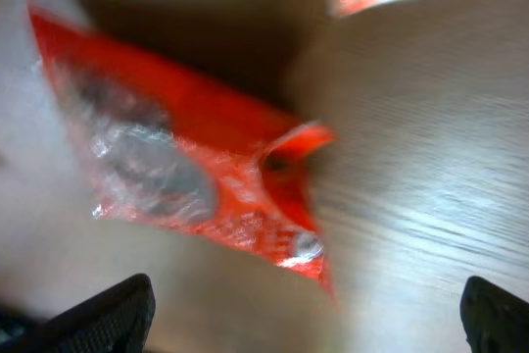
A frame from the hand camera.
- Tell me whether the packet at pixel x=181, y=168 sits left of the fingers. (yes/no)
- Yes
- What vertical offset, in the gripper frame, lies between the packet at pixel x=181, y=168 and the gripper's approach axis? Answer in a sentence.
- Measured in the wrist cam image, the packet at pixel x=181, y=168's vertical distance from the end effector's aim line is 2.2 cm up.
- How far must I push the gripper forward so the fingertips line up with the packet at pixel x=181, y=168? Answer in a sentence.
- Only counting the approach direction, the packet at pixel x=181, y=168 is forward of the fingertip plane by 4.1 cm.
